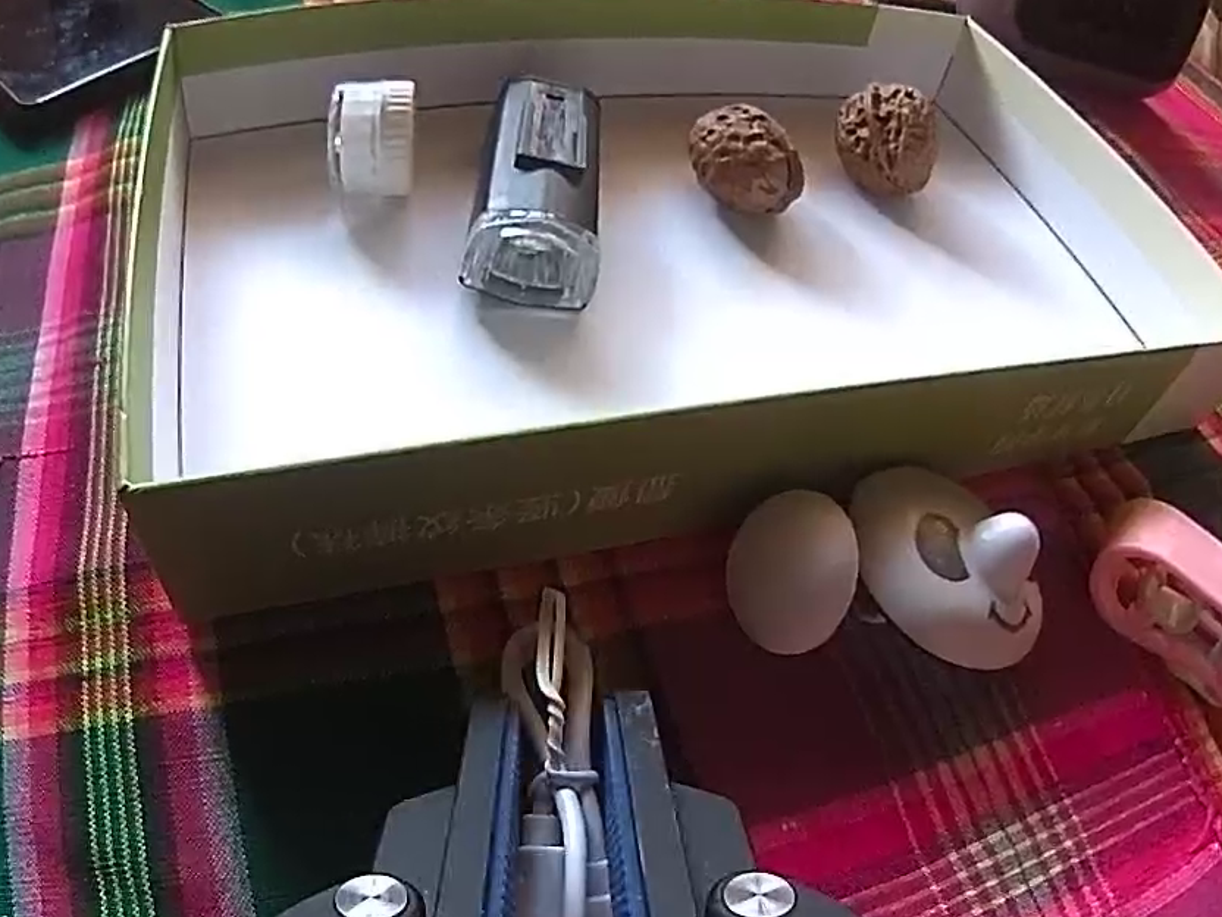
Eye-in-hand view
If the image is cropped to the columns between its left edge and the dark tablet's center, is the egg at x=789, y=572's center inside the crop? No.
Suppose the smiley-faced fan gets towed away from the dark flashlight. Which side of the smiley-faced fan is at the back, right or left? Left.
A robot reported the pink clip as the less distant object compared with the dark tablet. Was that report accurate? Yes.
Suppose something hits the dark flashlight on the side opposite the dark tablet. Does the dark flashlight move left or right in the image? Left.
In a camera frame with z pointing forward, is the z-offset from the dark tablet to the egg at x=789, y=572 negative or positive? Negative.
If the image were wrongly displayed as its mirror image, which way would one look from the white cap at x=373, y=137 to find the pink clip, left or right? Left.
